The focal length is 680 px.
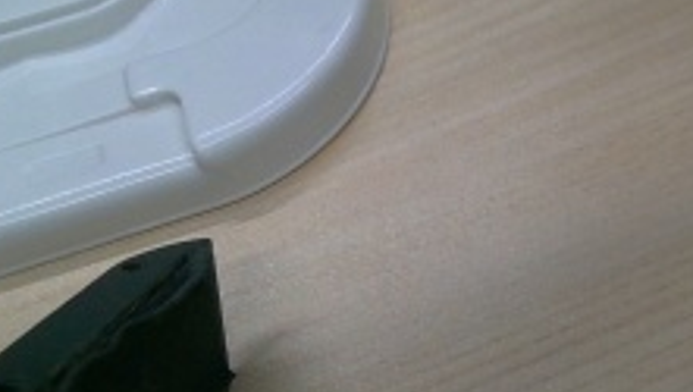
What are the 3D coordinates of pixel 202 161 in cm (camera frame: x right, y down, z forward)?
(-2.2, -0.5, 11.3)

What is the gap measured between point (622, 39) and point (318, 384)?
0.276 ft

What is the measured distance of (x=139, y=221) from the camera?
4.63 inches

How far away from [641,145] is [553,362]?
0.140ft

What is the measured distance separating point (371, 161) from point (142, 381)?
0.191ft

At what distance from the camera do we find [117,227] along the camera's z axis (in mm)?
118

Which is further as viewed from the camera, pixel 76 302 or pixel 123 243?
pixel 123 243

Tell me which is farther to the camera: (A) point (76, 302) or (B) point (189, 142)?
(B) point (189, 142)

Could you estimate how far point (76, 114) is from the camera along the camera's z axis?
0.400 ft

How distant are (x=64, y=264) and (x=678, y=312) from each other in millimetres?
99

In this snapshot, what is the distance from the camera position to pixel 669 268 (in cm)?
10.1

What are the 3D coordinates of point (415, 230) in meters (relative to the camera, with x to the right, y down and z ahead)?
(0.012, 0.006, 0.112)

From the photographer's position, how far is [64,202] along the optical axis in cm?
11.3

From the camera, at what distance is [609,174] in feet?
0.365

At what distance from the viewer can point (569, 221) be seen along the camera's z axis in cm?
10.8

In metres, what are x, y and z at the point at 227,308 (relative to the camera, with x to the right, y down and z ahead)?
(-0.018, 0.018, 0.111)

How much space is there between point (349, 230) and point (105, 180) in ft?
0.125

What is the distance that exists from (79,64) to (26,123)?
1.4cm

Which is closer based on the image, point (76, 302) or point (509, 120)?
point (76, 302)

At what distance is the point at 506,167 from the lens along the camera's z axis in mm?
115

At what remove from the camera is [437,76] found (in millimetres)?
127
